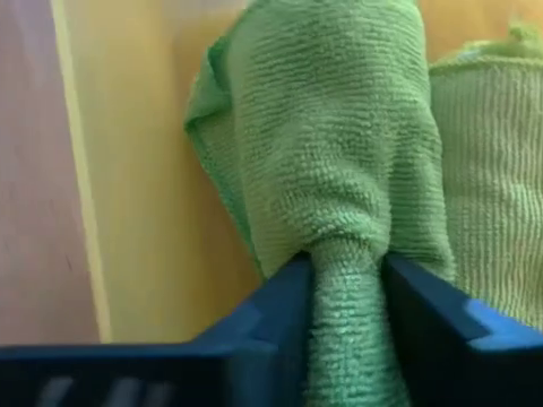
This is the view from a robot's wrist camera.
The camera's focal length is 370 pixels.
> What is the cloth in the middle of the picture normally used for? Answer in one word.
Cleaning
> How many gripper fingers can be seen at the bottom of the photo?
There are two gripper fingers.
> what's the in-plane offset to the lime-green roll at x=345, y=254 from the tool tip's line
Measure in m.
That's 0.002 m to the left and 0.013 m up.
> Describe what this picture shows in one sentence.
A gripper's dark fingers are pinching a green ribbed cloth, with another light green cloth to its right and a yellowish surface beneath them.
> Are the gripper and the rolled lime-green towel at x=332, y=148 aligned to within 0.047 m?
yes
